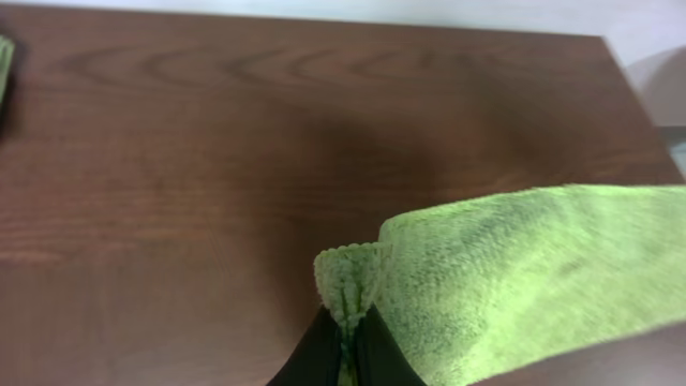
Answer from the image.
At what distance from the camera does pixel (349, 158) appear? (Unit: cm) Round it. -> Around 51 centimeters.
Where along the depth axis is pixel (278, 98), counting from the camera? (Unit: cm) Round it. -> Around 52 centimeters.
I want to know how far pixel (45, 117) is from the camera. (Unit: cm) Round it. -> Around 41 centimeters.
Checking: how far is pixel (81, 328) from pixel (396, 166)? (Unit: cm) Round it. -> Around 43 centimeters.
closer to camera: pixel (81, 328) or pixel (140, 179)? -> Pixel (81, 328).
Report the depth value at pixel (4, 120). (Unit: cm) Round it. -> Around 40 centimeters.
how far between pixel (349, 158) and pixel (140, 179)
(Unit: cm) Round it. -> Around 27 centimeters.
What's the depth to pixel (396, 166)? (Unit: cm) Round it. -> Around 53 centimeters.
